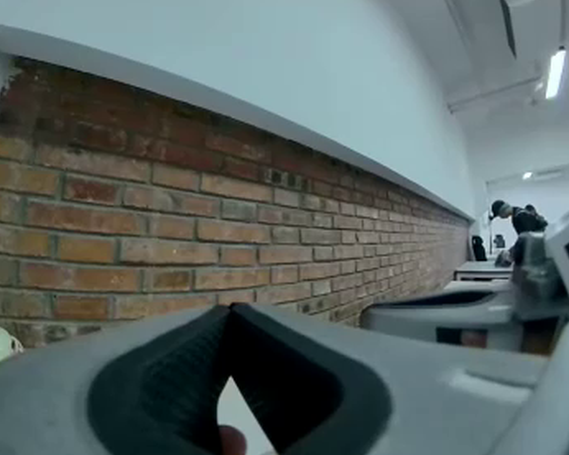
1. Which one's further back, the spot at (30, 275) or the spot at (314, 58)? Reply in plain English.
The farther one is the spot at (314, 58).
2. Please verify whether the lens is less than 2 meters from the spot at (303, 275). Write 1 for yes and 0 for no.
1
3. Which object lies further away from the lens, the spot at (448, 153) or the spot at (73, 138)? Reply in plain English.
It's the spot at (448, 153).
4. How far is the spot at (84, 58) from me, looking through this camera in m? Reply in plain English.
Looks like 0.270 meters.
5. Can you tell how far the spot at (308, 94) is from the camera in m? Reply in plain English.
Somewhere near 0.632 meters.
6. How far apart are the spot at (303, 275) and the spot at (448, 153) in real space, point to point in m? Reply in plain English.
Around 2.214 meters.
